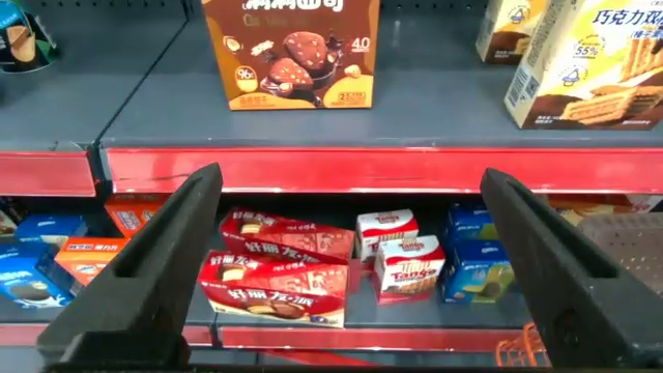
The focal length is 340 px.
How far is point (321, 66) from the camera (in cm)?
28.6
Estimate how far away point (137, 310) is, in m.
0.067
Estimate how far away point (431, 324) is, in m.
0.581
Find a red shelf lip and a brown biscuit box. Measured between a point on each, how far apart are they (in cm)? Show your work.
Red shelf lip: pixel (383, 169), depth ≈ 29.0 cm
Brown biscuit box: pixel (292, 52), depth ≈ 27.8 cm
Difference across the image ≈ 12.3 cm
Depth difference = 29.0 − 27.8 = 1.2 cm
Distance = √(difference across the image² + depth difference²) = √(12.3² + 1.2²) = 12.4 cm
